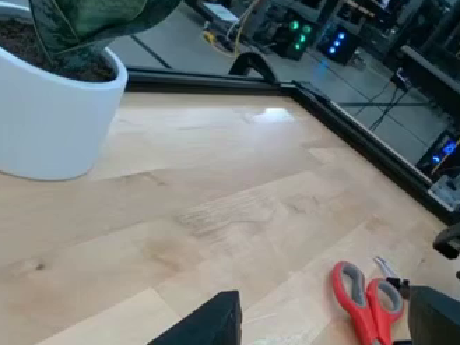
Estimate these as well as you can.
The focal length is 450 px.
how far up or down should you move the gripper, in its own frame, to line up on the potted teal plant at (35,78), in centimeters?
It's 4.6 centimeters up.
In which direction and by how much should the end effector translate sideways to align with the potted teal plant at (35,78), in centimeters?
Just about 14.5 centimeters to the left.
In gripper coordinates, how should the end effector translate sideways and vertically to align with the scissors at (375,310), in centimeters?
Go 6.5 centimeters to the right and 13.5 centimeters down.
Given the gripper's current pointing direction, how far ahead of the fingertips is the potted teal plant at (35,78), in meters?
Roughly 0.161 meters ahead of the tips.
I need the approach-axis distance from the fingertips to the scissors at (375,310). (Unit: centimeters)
Estimated 22.2 centimeters.
